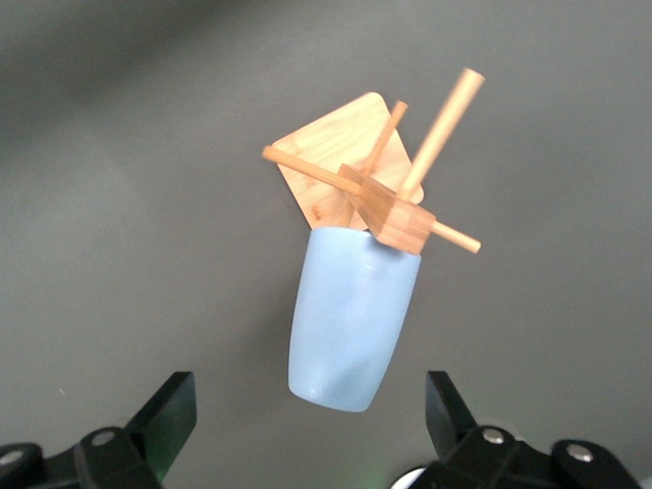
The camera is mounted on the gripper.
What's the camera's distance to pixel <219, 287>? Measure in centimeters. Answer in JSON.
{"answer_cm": 57.9}
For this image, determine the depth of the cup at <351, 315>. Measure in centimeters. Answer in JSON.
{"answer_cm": 24.5}
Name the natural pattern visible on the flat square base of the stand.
Wood grain
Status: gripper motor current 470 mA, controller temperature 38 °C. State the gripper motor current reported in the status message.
470 mA
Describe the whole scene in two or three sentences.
A pale blue cup and a wooden stand with pegs and a square base sit together on a plain grey surface. Two black gripper fingers reach in from the bottom corners of the view.
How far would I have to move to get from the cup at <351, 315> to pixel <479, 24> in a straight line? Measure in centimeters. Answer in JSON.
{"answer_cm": 46.0}
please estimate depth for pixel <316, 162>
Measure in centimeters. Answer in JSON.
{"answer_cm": 53.7}
